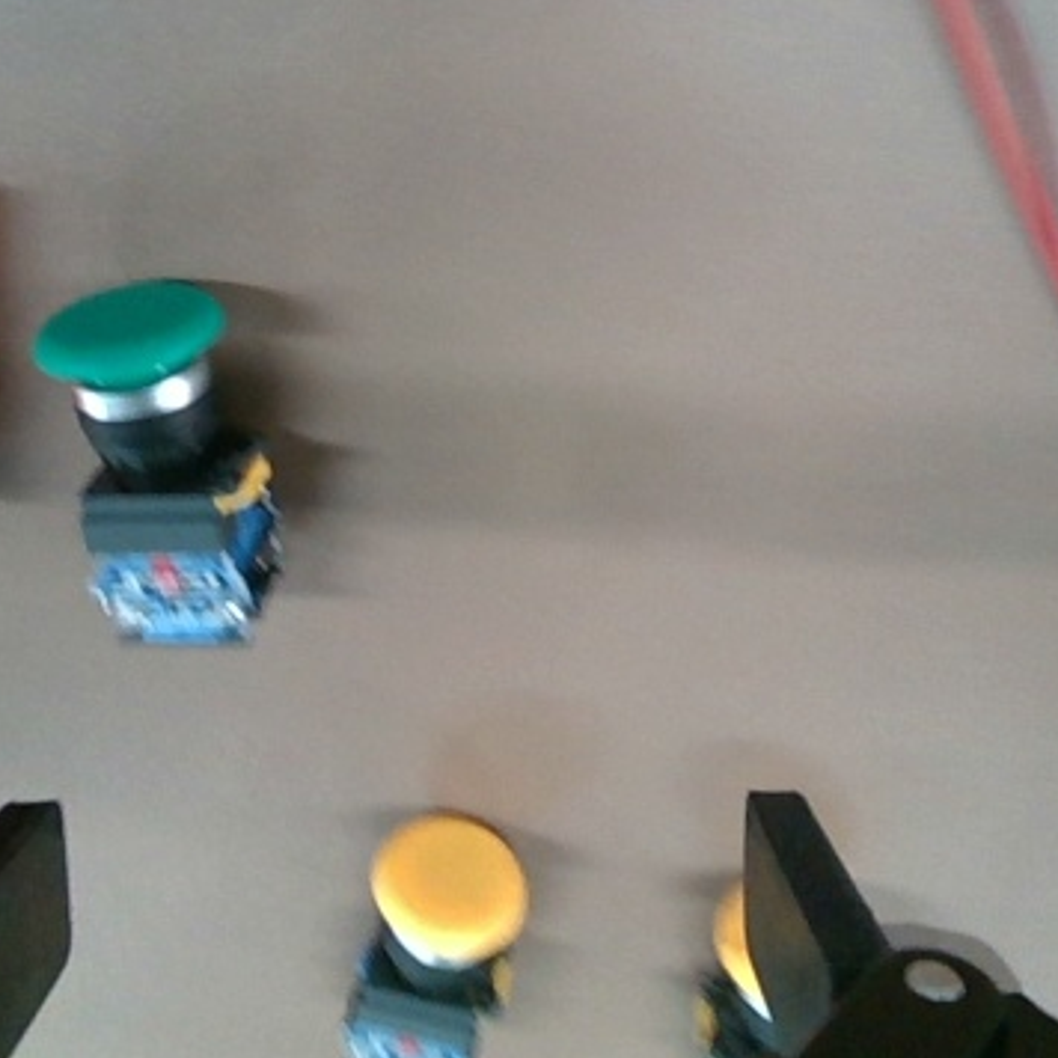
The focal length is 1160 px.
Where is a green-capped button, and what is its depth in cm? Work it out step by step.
Pixel: (123, 337)
Opposite edges: (49, 373), (210, 298)
Size in pixels = √((210 − 49)² + (373 − 298)²) = 178 px
Real size ≈ 3.7 cm
Depth = focal length × real size / size in pixels = 1160 × 3.7 / 178 = 24.1 cm
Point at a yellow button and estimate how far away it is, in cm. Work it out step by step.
Pixel: (447, 878)
Opposite edges: (417, 822), (484, 957)
Size in pixels = √((484 − 417)² + (957 − 822)²) = 151 px
Real size ≈ 3.7 cm
Depth = focal length × real size / size in pixels = 1160 × 3.7 / 151 = 28.4 cm
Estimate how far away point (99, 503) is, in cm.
24.9
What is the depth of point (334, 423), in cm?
26.5
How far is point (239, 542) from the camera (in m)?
0.256
